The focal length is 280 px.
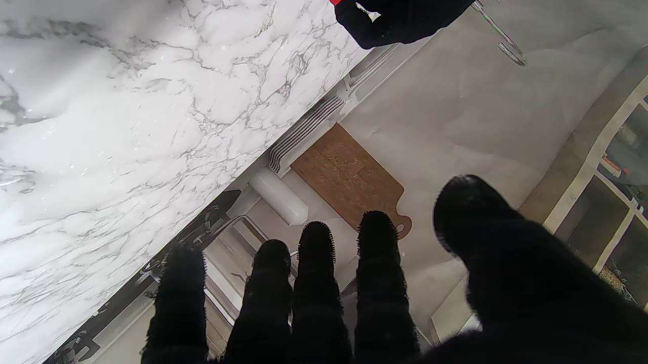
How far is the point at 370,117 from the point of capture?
27.88 inches

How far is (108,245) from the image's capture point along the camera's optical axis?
0.342m

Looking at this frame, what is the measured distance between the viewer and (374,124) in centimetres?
70.6

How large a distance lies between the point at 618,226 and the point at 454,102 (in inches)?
20.45

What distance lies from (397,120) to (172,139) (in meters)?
0.569

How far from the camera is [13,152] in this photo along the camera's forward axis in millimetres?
151

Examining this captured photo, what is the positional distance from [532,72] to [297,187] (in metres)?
0.702

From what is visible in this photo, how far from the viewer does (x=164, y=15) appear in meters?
0.162

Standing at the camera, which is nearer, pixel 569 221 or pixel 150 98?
pixel 150 98

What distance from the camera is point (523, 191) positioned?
697mm

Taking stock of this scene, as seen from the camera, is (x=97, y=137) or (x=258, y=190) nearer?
(x=97, y=137)

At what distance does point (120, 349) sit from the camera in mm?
578

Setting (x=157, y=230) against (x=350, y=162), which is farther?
(x=350, y=162)

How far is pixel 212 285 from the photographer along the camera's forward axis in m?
0.633

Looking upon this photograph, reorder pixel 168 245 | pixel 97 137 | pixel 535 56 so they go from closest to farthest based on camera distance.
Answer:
pixel 97 137, pixel 168 245, pixel 535 56

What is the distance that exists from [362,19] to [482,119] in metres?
0.618

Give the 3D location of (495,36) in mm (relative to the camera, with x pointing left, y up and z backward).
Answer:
(-485, 405, -741)

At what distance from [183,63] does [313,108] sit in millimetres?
493

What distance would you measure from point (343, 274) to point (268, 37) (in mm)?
527

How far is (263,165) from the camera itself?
0.665 meters

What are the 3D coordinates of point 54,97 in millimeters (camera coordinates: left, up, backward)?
(141, 48, -146)

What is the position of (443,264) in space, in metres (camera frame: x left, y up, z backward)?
(-0.309, -0.191, -0.670)

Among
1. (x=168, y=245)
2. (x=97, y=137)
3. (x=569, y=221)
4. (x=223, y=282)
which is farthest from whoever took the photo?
(x=569, y=221)
